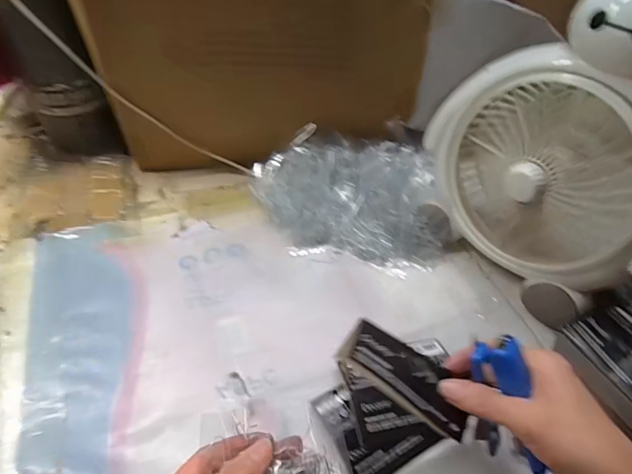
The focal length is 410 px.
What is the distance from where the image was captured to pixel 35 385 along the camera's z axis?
367mm

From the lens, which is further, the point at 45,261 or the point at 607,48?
the point at 45,261

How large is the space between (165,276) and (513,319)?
1.216 ft

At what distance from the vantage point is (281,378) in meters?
0.373

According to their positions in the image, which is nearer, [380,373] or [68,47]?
[380,373]

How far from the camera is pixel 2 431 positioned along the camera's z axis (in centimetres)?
34.2

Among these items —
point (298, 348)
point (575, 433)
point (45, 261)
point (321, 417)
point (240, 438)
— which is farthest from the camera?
point (45, 261)

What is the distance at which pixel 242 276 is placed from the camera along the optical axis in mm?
445

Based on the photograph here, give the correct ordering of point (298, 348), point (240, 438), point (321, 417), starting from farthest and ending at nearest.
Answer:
point (298, 348) → point (321, 417) → point (240, 438)

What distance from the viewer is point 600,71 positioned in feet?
0.992

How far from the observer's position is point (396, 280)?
45.1cm

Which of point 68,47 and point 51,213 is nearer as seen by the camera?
point 68,47

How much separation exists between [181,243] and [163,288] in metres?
0.061

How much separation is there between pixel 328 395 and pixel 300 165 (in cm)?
28.1

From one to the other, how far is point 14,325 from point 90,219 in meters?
0.139

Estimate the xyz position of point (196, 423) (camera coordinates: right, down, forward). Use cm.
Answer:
(-10.0, 15.7, 35.0)

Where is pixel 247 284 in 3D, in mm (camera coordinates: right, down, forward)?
(-71, 51, 438)

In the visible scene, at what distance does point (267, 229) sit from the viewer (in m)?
0.487

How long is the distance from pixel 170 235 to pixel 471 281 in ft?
1.148

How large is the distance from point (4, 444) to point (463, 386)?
354 mm

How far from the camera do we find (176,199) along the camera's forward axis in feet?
1.733

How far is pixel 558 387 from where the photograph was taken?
0.799 feet

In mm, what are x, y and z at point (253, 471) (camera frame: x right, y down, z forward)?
(-36, 138, 243)
